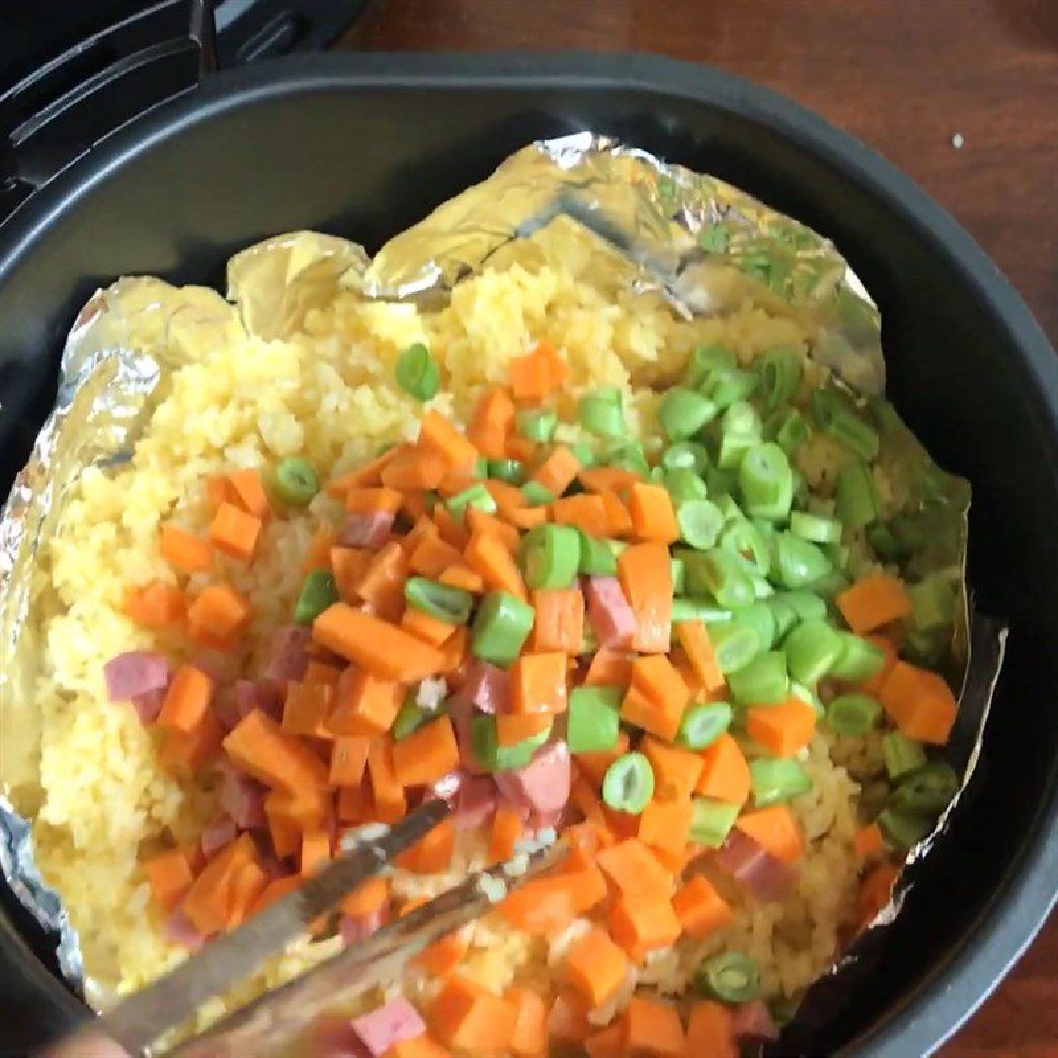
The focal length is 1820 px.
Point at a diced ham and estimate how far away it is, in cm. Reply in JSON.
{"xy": [540, 782], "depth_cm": 32.7}
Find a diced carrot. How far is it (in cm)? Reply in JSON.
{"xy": [376, 644], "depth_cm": 32.8}
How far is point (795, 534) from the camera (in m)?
0.359
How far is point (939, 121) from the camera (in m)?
0.406
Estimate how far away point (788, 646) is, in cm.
34.7
